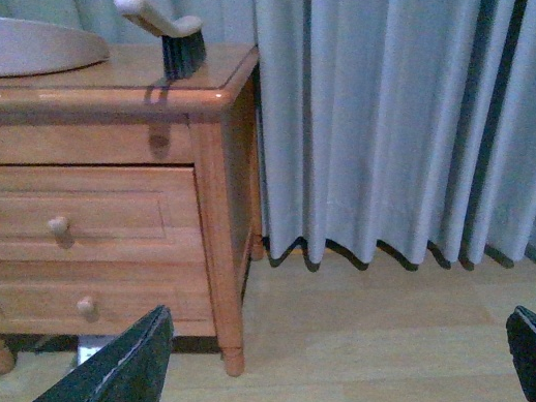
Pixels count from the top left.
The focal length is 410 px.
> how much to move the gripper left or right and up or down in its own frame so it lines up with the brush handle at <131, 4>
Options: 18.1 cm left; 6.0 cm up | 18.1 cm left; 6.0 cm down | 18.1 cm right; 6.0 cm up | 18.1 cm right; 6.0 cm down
18.1 cm left; 6.0 cm up
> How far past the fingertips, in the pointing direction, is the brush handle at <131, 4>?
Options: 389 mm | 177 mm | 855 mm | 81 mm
389 mm
